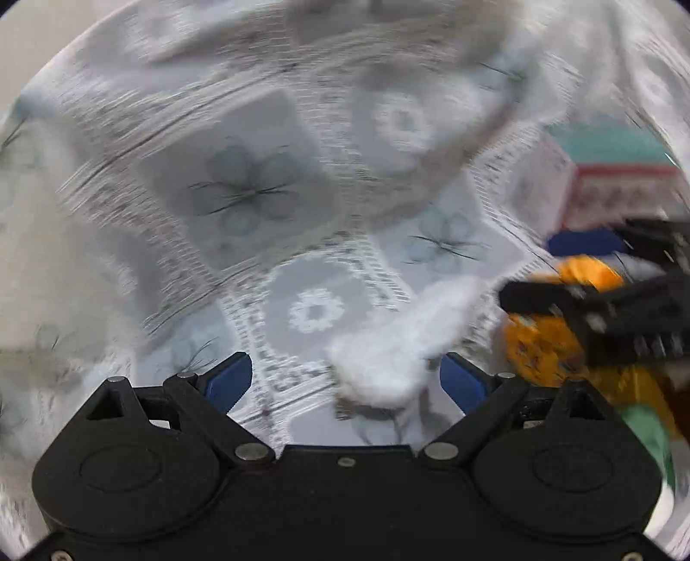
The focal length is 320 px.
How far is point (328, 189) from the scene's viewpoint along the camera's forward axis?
0.727 feet

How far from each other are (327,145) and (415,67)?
0.09 metres

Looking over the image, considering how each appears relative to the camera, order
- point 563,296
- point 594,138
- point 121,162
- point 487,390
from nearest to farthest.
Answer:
point 487,390
point 563,296
point 121,162
point 594,138

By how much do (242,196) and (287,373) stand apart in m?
0.13

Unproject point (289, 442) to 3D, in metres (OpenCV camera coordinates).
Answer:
(-0.039, 0.106, 0.191)

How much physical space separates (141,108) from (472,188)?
0.27 m

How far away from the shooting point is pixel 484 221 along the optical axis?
28.2 centimetres

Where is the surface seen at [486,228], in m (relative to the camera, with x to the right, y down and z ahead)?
(0.129, -0.049, 0.277)

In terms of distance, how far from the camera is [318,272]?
0.896 feet

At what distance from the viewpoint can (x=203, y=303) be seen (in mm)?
263

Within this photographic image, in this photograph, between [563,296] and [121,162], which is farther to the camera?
[121,162]

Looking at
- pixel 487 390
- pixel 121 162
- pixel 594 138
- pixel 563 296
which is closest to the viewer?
pixel 487 390

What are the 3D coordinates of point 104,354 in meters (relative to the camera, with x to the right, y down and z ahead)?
(-0.246, 0.073, 0.250)

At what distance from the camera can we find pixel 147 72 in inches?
5.06

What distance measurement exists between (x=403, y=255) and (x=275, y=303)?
116mm

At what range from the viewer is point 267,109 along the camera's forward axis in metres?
0.17

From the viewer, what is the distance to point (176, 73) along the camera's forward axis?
13.8cm

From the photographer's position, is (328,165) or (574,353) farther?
(328,165)

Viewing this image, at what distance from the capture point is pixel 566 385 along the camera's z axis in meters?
0.08

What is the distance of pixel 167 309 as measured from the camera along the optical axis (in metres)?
0.25

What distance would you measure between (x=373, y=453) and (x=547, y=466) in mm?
37

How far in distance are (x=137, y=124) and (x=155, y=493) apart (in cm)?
18.7
